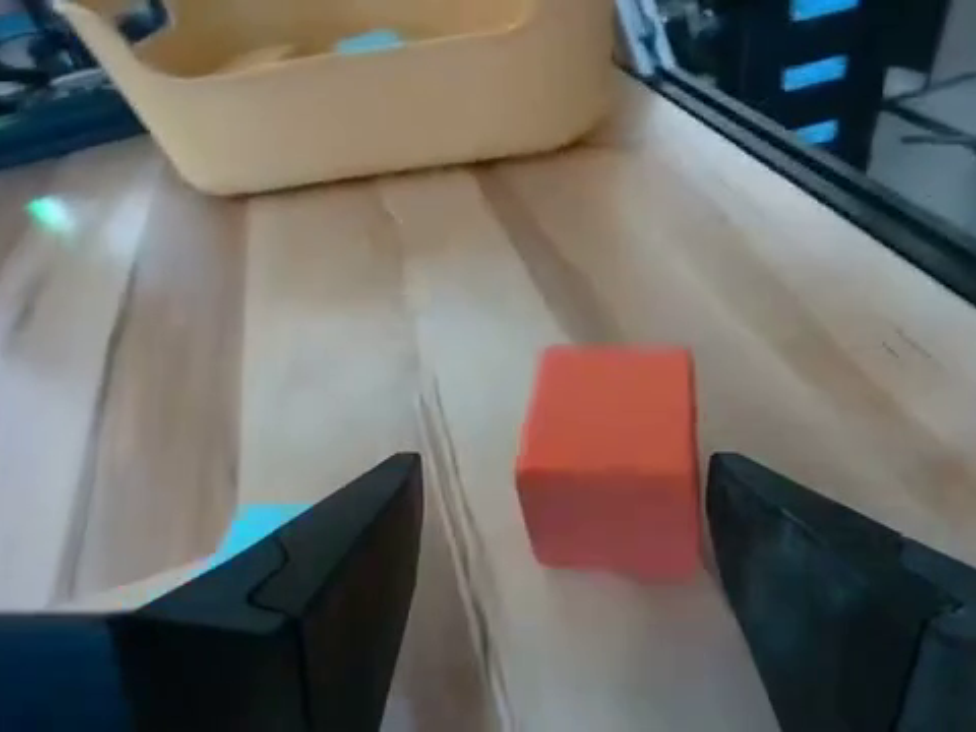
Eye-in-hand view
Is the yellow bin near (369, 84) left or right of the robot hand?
left
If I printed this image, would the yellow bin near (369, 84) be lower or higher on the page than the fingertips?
higher
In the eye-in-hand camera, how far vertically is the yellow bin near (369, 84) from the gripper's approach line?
72 millimeters up
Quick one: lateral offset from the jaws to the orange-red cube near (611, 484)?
6 millimeters to the right
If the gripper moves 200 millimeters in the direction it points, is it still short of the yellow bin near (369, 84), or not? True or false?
false
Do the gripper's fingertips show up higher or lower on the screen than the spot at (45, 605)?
higher
